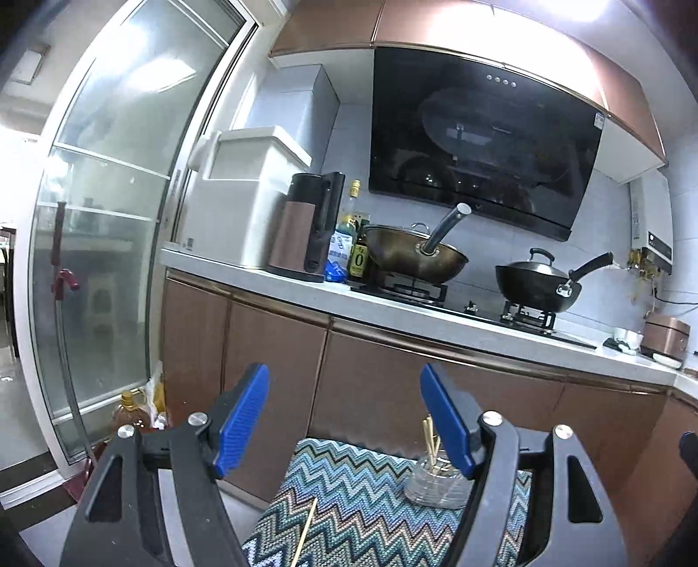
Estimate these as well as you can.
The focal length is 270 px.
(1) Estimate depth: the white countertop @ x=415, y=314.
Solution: 19.7 inches.
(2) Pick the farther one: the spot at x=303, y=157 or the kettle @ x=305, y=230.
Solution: The spot at x=303, y=157.
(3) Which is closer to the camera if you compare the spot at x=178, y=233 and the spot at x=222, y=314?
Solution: The spot at x=222, y=314.
